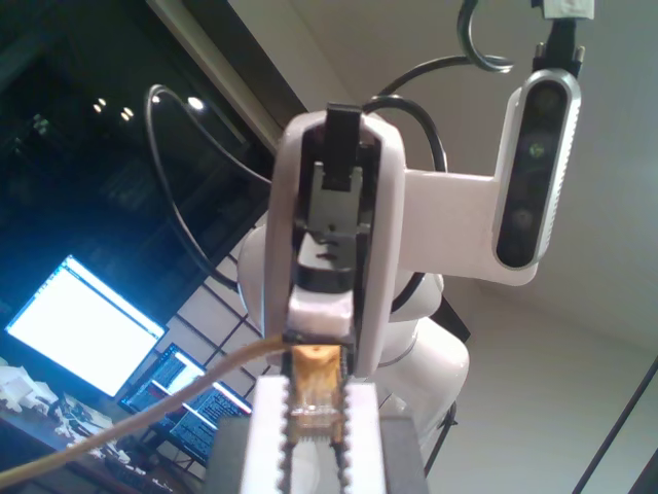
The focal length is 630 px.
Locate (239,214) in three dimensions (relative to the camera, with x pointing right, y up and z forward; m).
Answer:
(-0.565, 0.230, 3.882)

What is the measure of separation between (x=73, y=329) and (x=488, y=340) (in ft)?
7.580

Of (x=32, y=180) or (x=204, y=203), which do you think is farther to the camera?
(x=204, y=203)

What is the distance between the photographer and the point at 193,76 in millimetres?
3605

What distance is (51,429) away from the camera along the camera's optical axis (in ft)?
4.941

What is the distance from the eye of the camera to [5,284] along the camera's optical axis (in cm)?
311.4

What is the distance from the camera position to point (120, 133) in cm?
340.4

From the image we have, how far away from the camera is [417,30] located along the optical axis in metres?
2.592

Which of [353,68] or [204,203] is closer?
[353,68]

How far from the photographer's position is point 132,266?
349.1 centimetres

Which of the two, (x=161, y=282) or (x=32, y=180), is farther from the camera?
(x=161, y=282)

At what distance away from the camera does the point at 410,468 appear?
114 mm

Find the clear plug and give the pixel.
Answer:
(314, 417)

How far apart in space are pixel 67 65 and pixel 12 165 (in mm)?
575

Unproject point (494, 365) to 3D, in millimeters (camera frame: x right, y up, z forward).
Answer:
(893, -622, 3434)

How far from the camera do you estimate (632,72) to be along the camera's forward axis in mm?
2045

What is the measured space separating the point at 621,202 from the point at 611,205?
0.051 m

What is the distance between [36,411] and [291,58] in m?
2.178
